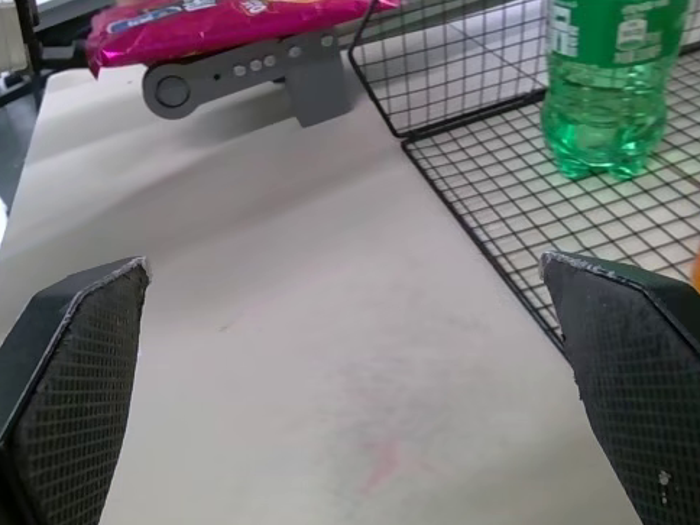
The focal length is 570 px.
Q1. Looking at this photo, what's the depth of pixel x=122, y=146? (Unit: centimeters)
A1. 45.4 cm

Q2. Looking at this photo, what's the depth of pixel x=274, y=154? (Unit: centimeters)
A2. 40.2 cm

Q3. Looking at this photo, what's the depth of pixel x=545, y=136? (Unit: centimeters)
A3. 32.1 cm

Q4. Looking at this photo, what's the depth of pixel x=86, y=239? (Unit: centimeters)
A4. 37.1 cm

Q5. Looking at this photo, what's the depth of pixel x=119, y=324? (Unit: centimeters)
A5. 8.5 cm

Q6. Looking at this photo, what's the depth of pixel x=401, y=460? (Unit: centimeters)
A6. 22.4 cm

